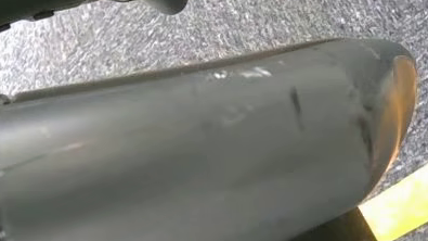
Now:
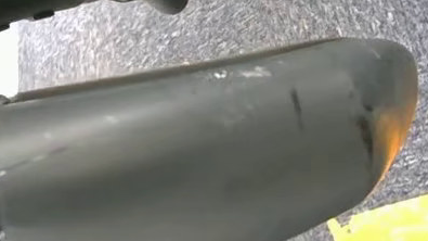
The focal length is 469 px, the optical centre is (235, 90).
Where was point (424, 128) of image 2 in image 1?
hidden
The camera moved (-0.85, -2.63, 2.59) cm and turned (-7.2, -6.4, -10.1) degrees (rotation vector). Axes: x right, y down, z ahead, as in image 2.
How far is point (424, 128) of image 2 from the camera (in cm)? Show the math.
In image 1: hidden, so can't triangulate
Depth by eye ≈ 54.0 cm
